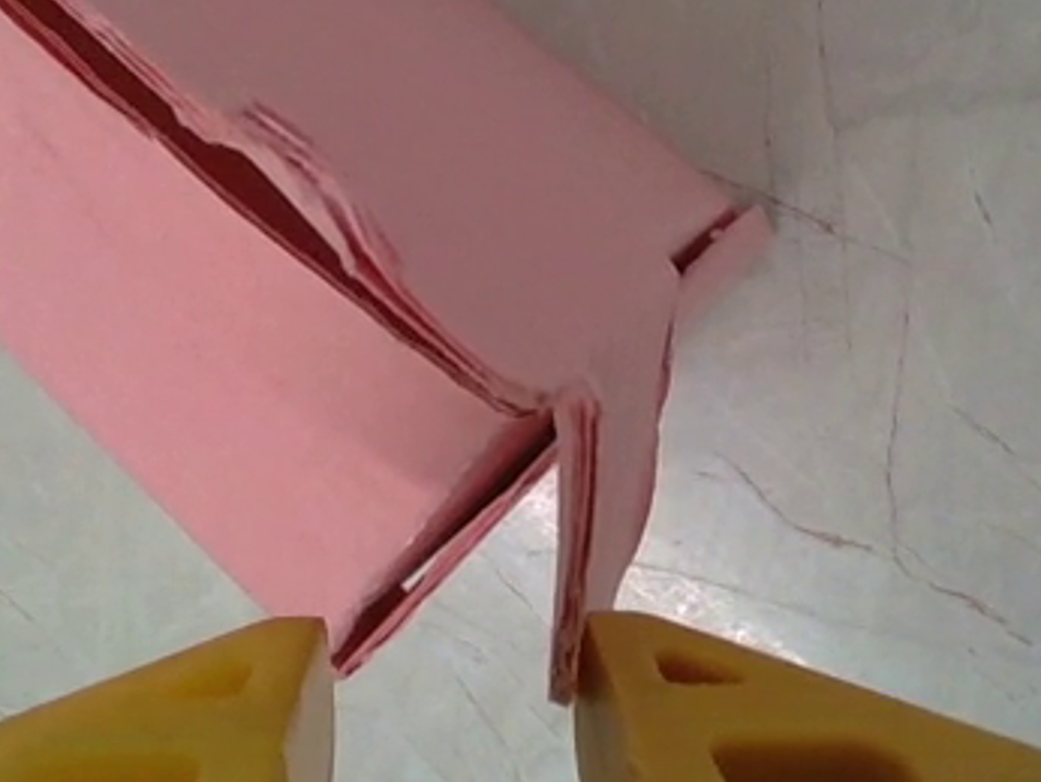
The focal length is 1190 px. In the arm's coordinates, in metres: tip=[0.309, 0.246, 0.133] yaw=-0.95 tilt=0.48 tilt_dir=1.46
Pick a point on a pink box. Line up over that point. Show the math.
Pink box: at (133, 127)
Where the gripper would land: (703, 343)
Gap right in the image ≈ -0.037 m
Gap up in the image ≈ 0.043 m
Image right, in the arm's axes = (cos(yaw), sin(yaw)) = (cos(-0.95), sin(-0.95)) = (0.582, -0.813)
Image up, in the arm's axes = (-sin(yaw), cos(yaw)) = (0.813, 0.582)
Move = gap right × image right + gap up × image up = -0.037 × (0.582, -0.813) + 0.043 × (0.813, 0.582) = (0.013, 0.055) m
Target = tip + move = (0.309, 0.246) + (0.013, 0.055) = (0.322, 0.301) m
Length of the move = √(0.013² + 0.055²) = 0.057 m
Already lined up (within 0.02 m)? 0.057 ≥ 0.02, so no
